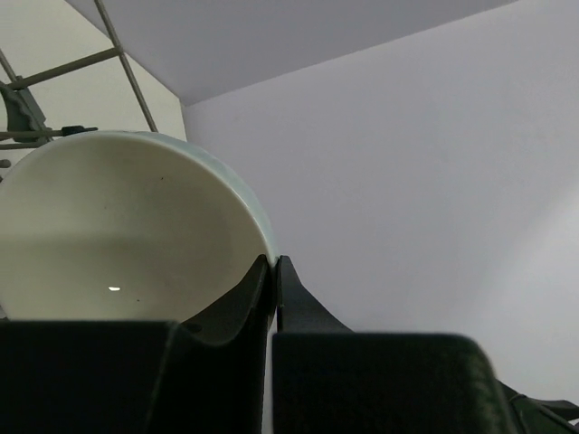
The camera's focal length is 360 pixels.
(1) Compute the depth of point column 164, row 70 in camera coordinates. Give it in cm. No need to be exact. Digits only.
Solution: 62
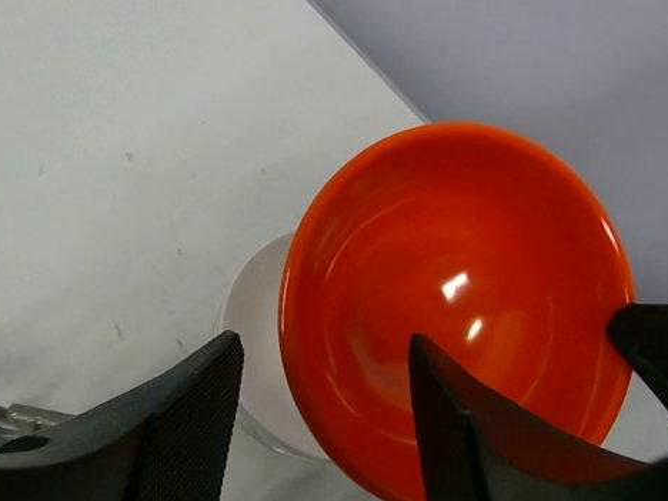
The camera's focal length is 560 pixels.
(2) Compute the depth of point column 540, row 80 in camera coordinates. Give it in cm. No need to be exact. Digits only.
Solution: 42
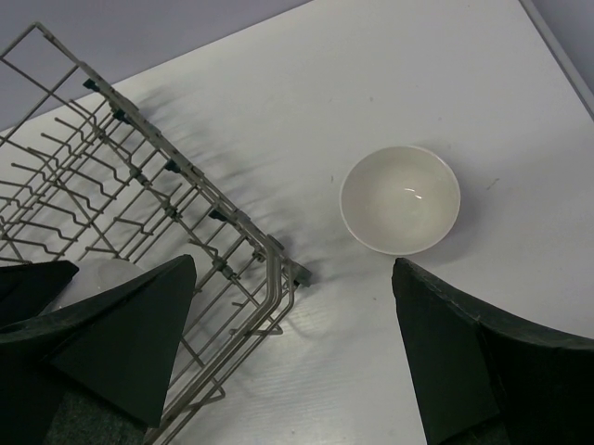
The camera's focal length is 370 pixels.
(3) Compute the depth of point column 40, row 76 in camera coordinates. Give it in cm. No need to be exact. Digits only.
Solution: 55
